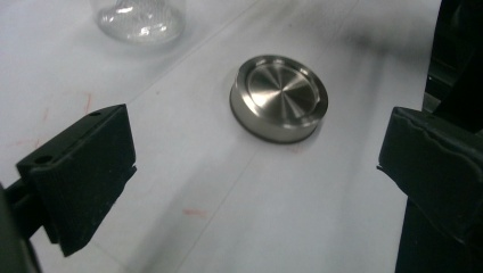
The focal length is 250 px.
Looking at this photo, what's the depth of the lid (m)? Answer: roughly 0.180 m
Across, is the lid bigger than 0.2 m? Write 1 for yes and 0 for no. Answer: 0
